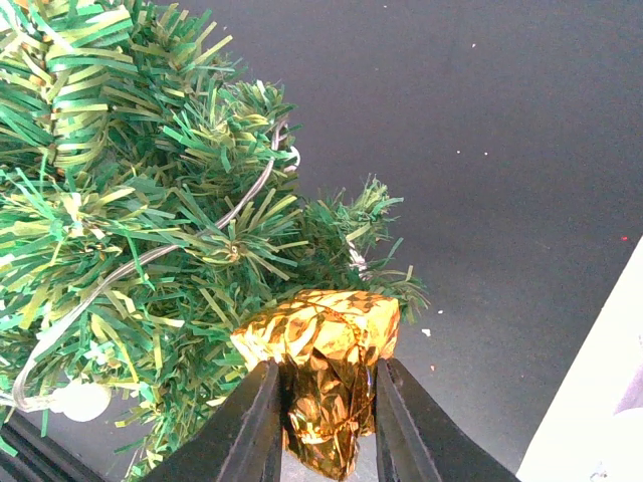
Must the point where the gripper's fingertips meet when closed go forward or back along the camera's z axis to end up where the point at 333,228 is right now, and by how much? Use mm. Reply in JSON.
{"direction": "forward", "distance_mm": 51}

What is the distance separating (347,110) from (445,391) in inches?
10.09

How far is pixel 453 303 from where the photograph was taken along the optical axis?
28.6 centimetres

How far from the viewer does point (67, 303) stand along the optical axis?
98mm

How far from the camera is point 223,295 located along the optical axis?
11.8 cm

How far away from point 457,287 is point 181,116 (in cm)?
23.1

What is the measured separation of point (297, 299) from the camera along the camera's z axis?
0.335 ft

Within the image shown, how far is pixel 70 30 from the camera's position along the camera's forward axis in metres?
0.104

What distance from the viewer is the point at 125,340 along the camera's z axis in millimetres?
101

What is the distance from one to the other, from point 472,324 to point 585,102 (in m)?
0.181

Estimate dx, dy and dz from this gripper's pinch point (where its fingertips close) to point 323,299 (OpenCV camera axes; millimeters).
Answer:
(-1, -19, 4)

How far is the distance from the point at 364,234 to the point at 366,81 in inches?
10.89

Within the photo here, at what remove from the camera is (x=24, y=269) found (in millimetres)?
95

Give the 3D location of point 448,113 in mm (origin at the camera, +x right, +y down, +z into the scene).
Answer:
(109, -107, 326)

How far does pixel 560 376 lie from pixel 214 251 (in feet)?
0.793

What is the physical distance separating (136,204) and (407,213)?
253 mm

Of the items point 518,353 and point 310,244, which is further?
point 518,353

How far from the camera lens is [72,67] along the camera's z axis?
10.9 centimetres

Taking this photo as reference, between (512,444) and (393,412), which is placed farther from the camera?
(512,444)

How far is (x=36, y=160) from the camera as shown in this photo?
0.119 m

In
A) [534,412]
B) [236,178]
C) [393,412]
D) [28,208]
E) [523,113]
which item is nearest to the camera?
[393,412]

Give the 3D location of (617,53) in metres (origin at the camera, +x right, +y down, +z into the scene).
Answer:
(0.218, -0.137, 0.282)

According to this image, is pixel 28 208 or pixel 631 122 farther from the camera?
pixel 631 122

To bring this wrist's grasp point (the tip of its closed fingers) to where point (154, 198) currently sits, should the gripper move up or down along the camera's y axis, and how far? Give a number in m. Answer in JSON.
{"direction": "up", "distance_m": 0.045}

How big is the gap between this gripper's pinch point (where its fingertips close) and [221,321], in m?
0.041

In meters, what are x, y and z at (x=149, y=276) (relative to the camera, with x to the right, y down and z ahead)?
(-0.046, 0.009, 0.108)

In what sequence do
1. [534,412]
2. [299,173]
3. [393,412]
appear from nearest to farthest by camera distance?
[393,412] → [534,412] → [299,173]
